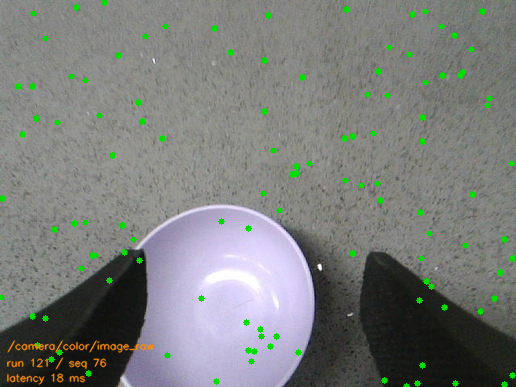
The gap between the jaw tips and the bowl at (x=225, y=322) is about 18.8 centimeters.
